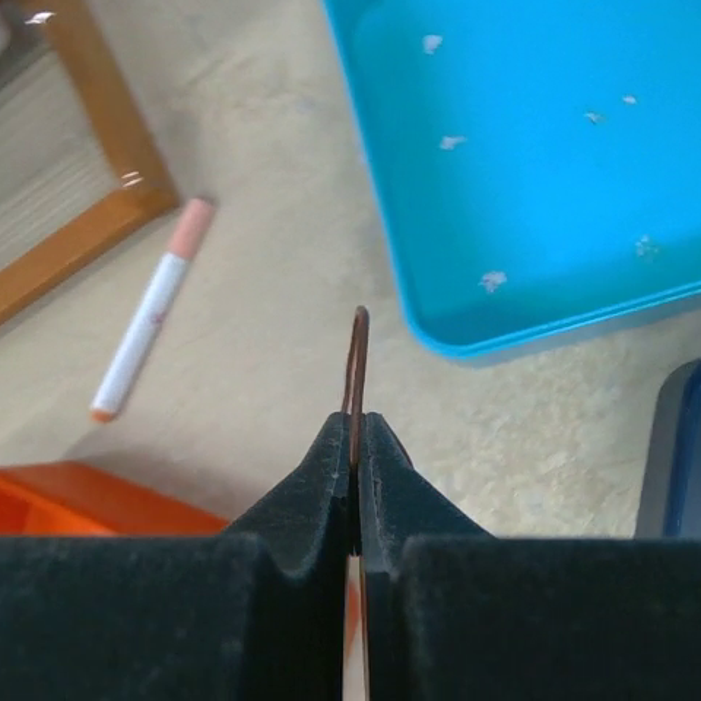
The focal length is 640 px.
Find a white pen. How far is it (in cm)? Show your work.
Location: (196, 218)
Edge pixels: (98, 422), (204, 200)
Size in pixels = √((204 − 98)² + (422 − 200)²) = 246 px
Actual size ≈ 12.3 cm
Distance = focal length × actual size ÷ size in pixels = 640 × 12.3 ÷ 246 = 32.0 cm
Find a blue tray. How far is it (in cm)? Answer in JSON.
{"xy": [634, 152], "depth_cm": 26.7}
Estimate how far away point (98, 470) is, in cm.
32.0
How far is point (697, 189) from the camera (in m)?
0.259
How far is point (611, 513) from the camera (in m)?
0.259
